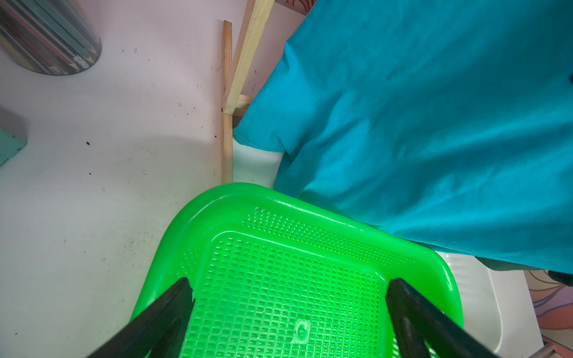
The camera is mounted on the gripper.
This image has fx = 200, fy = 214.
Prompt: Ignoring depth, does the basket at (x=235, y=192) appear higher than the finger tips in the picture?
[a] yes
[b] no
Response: [a]

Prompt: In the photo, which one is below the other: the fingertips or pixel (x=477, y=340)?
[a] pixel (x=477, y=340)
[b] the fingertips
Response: [a]

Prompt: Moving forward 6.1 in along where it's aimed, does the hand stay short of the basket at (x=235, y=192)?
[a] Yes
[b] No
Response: [b]

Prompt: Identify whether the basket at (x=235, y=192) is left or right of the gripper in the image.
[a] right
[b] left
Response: [b]

